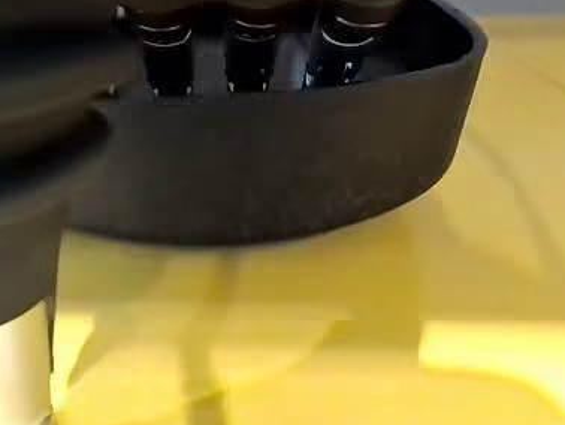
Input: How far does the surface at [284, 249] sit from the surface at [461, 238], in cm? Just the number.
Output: 5.2
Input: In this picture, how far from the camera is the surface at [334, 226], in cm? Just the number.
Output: 12.2
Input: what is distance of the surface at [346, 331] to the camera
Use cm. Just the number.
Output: 12.1
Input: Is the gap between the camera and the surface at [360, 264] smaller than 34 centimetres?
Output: yes
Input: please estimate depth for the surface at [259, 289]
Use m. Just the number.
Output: 0.129
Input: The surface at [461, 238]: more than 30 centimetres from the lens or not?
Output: no
